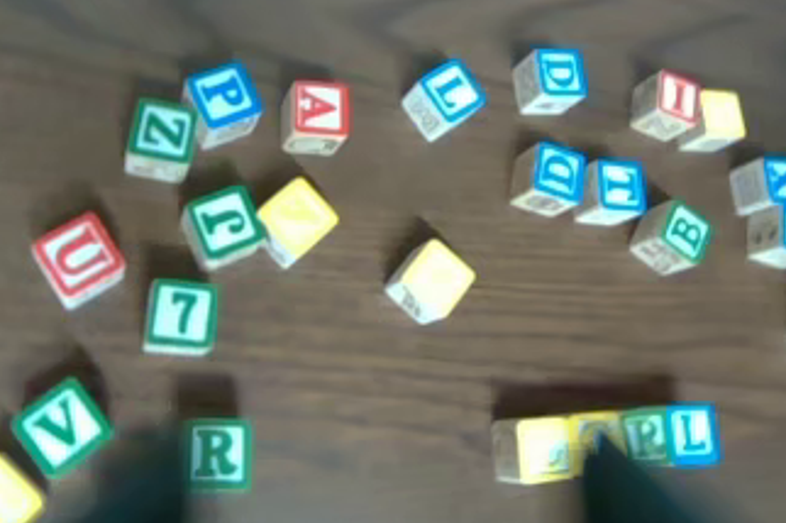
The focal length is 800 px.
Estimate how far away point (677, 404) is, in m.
0.431
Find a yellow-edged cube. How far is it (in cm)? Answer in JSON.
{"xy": [435, 277], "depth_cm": 40.5}
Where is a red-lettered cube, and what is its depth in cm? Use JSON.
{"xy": [76, 257], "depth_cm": 35.2}
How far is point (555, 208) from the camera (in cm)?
46.0
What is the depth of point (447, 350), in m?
0.428
